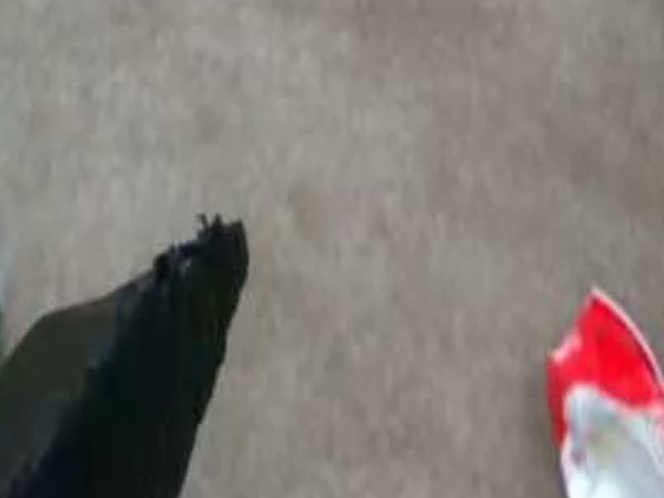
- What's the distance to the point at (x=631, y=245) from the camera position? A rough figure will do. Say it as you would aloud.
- Four hundred eighty millimetres.
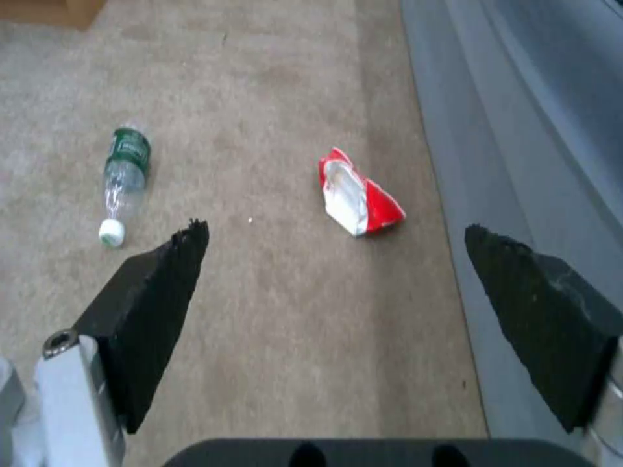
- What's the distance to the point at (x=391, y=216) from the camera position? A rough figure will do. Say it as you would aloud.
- Five hundred fourteen millimetres.
